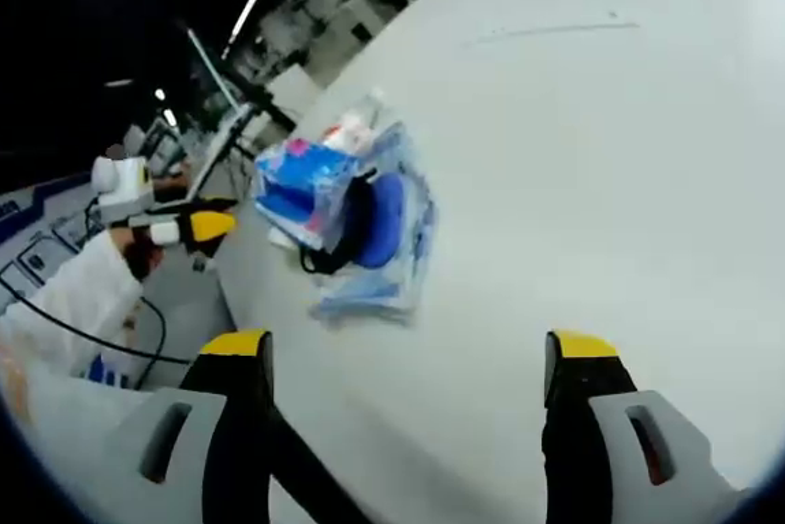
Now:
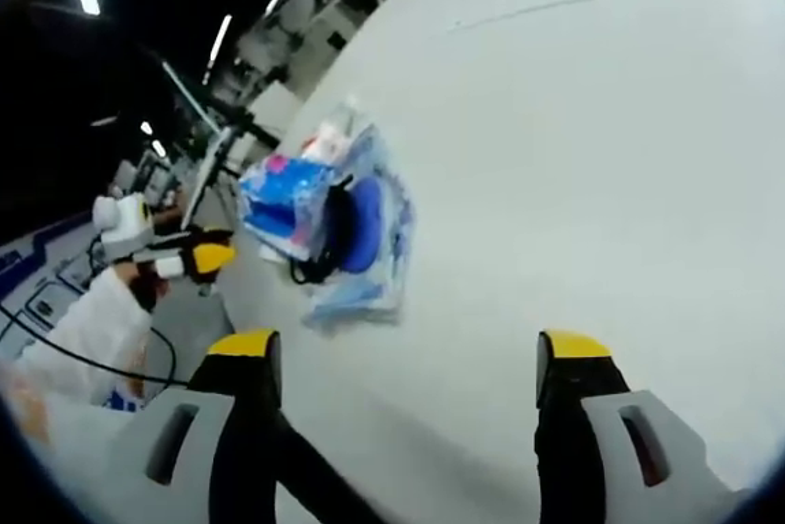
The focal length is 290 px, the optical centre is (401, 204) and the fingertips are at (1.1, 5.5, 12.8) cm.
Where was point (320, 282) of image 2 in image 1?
[331, 273]
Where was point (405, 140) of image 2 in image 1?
[432, 139]
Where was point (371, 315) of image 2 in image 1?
[384, 313]
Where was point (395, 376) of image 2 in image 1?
[404, 378]
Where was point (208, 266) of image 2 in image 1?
[205, 234]
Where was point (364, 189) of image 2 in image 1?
[386, 184]
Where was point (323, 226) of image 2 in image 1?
[341, 217]
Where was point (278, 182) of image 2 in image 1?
[297, 166]
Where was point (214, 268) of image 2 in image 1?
[211, 238]
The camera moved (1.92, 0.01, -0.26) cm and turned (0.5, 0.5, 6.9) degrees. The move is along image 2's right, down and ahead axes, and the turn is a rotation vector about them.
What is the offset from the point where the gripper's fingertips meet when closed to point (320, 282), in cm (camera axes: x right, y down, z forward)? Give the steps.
Match in image 1: (331, 273)
Lens distortion: too large to triangulate
Estimated depth ≈ 28.1 cm
Right of the camera ≈ -8.3 cm
Down from the camera ≈ 8.0 cm
From the fingertips = (right, down, depth) − fingertips = (-8.3, 8.0, 28.1) − (1.1, 5.5, 12.8) = (-9.4, 2.5, 15.3) cm
Is that point where the fingertips would close? no
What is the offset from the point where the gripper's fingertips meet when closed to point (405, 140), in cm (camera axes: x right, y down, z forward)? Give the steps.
Match in image 1: (432, 139)
Lens distortion: small
Without the rotation = (432, 139) rotated by (-0.5, -0.5, -6.9) degrees = (422, 139)
Parallax in x = 422 − 405 = 17 px
Pixels from centre = 422 − 401 = 21 px
Depth = (focal length × move right − pixels from centre × move ahead) ÷ parallax = (290 × 1.92 − 21 × (-0.26)) ÷ 17 = (556.8 − (-5.46)) ÷ 17 = 562.26 ÷ 17 = 33.1 cm
Right of the camera ≈ 0.4 cm
Down from the camera ≈ -7.5 cm
From the fingertips = (right, down, depth) − fingertips = (0.4, -7.5, 33.1) − (1.1, 5.5, 12.8) = (-0.7, -13.0, 20.3) cm
Is that point where the fingertips would close? no
